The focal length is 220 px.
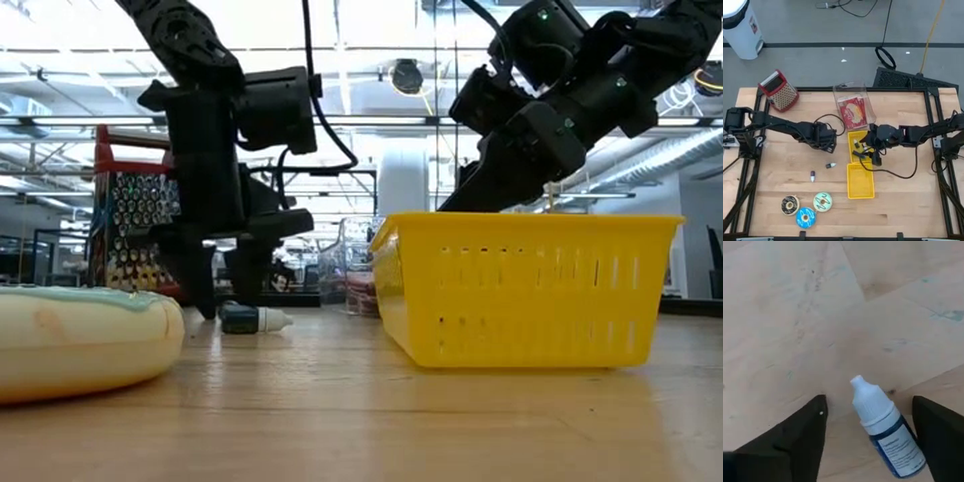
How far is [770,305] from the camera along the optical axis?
0.293 feet

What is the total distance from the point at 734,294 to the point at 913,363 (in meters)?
0.079

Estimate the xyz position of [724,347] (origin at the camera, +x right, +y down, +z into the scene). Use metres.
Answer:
(-0.050, -0.006, 0.093)

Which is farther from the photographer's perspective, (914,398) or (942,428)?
(914,398)

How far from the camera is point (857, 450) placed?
3.78 inches

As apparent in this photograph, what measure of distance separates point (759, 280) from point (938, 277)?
72 mm

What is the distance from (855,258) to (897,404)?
0.063m

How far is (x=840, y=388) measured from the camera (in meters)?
0.093

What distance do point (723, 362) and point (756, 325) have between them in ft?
0.072

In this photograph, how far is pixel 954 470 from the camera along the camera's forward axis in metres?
0.070

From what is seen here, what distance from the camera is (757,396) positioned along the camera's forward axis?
94mm

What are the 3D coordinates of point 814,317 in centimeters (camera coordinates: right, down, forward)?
(-1.2, -1.8, 9.0)

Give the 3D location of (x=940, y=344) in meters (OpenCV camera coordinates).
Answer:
(0.041, -0.007, 0.093)

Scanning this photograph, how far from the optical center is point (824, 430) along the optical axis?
97 millimetres

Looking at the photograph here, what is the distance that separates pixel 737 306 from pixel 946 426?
9.1cm

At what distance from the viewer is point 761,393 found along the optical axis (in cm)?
9.4

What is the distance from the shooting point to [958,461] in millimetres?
68

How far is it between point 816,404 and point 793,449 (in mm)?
32

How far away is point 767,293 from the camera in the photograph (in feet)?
0.291
